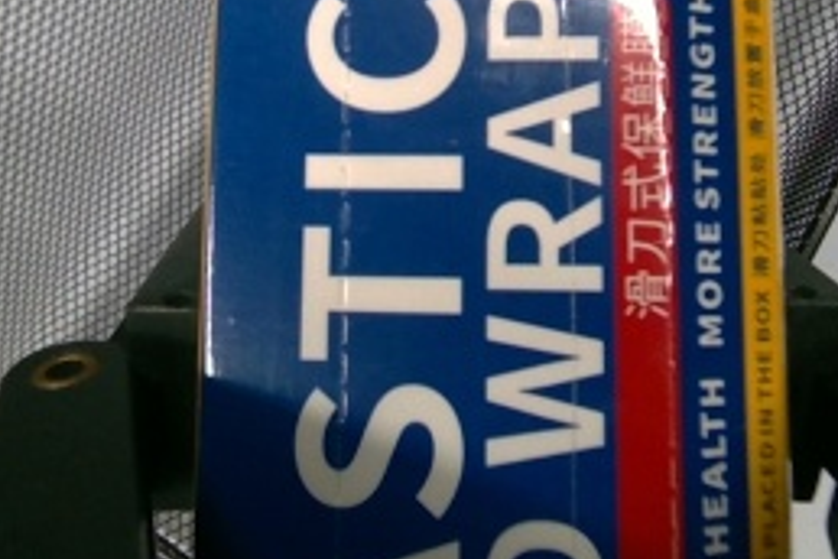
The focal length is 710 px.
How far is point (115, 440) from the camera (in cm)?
6.2
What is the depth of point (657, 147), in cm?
7.1
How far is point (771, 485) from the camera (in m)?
0.068
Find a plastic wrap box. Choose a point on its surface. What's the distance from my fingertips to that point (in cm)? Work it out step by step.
Where the fingertips would meet: at (453, 236), depth ≈ 11.2 cm
Plastic wrap box: at (475, 219), depth ≈ 7.1 cm
Ahead = object depth − fingertip depth = 7.1 − 11.2 = -4.1 cm
Right of the fingertips ≈ -0.1 cm
Down from the fingertips ≈ -0.5 cm
Total distance = √(ahead² + right² + down²) = √((-4.1)² + (-0.1)² + (-0.5)²) = 4.1 cm
